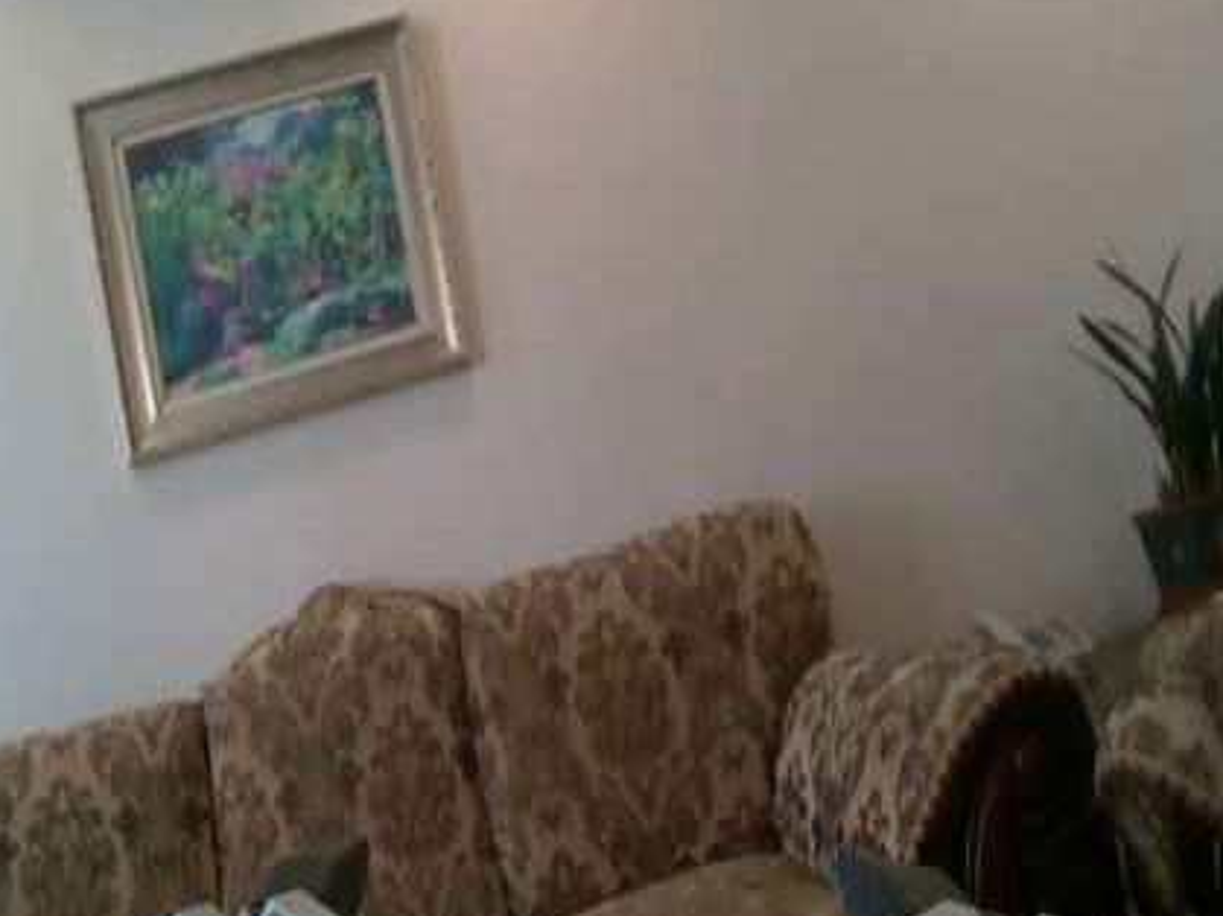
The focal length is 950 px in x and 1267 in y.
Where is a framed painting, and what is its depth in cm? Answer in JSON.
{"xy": [261, 188], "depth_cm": 220.9}
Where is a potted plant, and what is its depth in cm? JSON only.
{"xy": [1183, 371], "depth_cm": 223.0}
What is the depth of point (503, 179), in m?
2.264
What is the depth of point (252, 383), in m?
2.198
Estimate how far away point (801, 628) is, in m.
1.912
